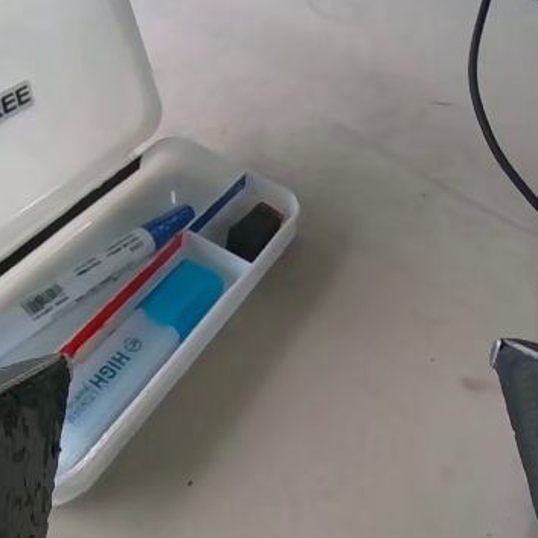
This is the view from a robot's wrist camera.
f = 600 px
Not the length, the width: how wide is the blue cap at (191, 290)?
2.3 cm, roughly.
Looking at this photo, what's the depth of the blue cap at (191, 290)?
Somewhere near 25.3 cm.
